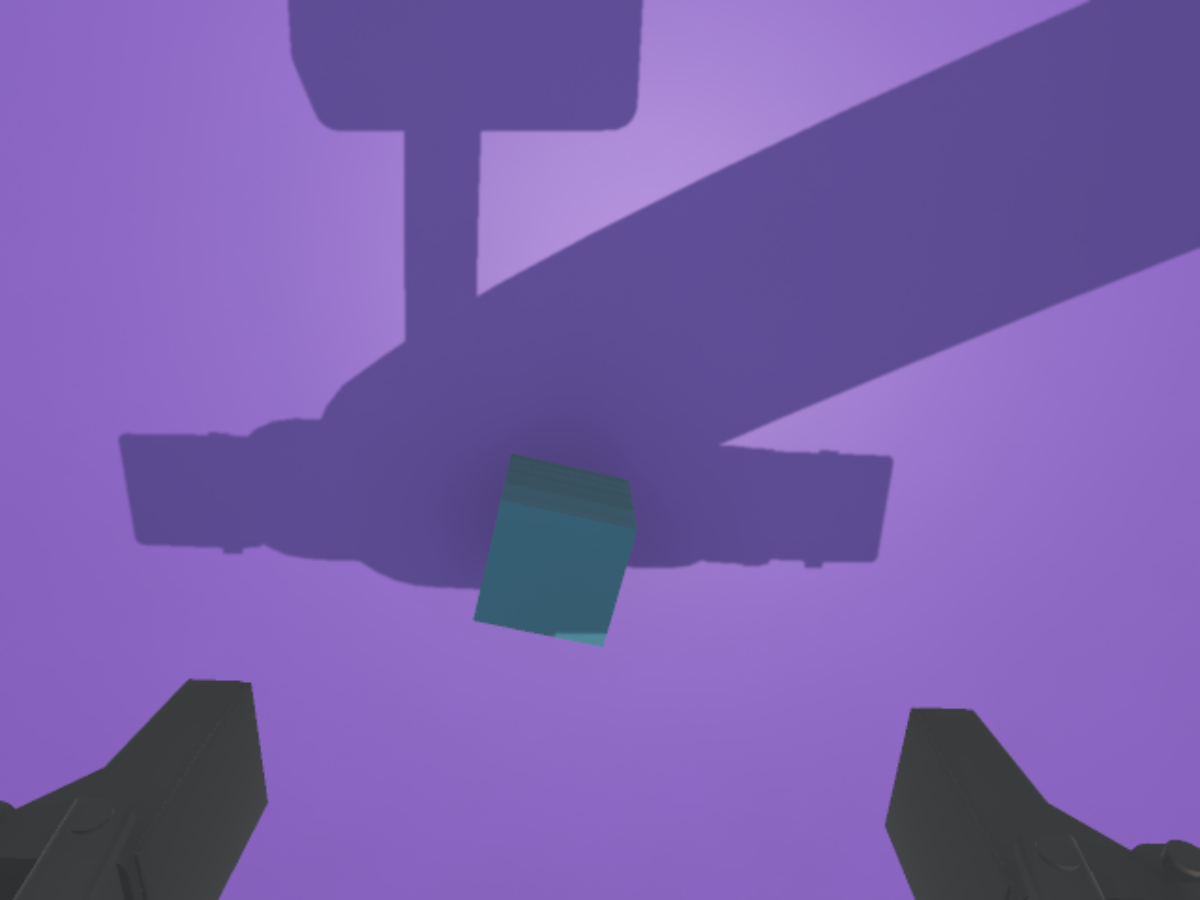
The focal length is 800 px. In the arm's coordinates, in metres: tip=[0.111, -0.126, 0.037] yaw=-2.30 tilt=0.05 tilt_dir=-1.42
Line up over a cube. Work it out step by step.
Cube: pixel (557, 552)
Where the gripper would land: (578, 581)
Offset right in the image ~ -0.005 m
Offset up in the image ~ 0.007 m
Image right, in the arm's axes = (cos(yaw), sin(yaw)) = (cos(-2.30), sin(-2.30)) = (-0.666, -0.746)
Image up, in the arm's axes = (-sin(yaw), cos(yaw)) = (0.746, -0.666)
Move = offset right * image right + offset up * image up = -0.005 * (-0.666, -0.746) + 0.007 * (0.746, -0.666) = (0.009, -0.001) m
Goal = tip + move = (0.111, -0.126) + (0.009, -0.001) = (0.120, -0.127) m
Distance to move = sqrt(0.009**2 + (-0.001)**2) = 0.009 m
Lined up before the move (within 0.02 m)? 0.009 < 0.02, so yes
